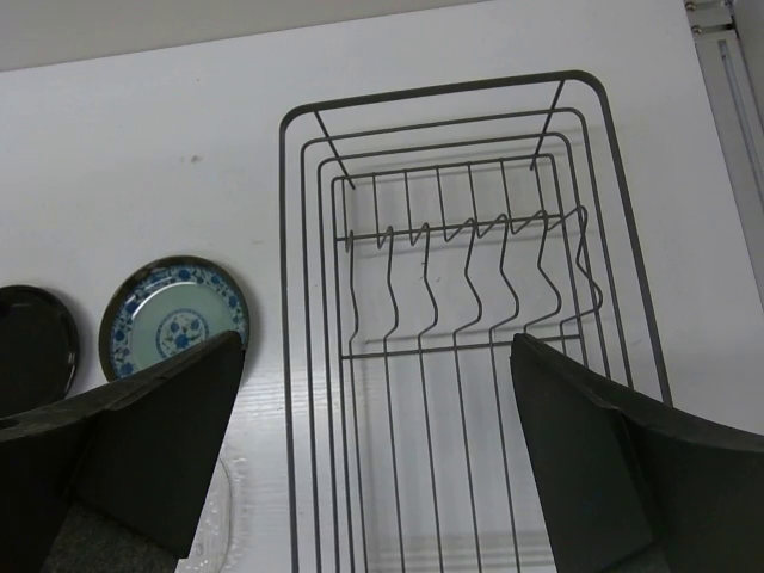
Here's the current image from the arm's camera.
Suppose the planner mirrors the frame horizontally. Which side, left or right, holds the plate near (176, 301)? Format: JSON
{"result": "right"}
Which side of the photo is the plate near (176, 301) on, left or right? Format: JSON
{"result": "left"}
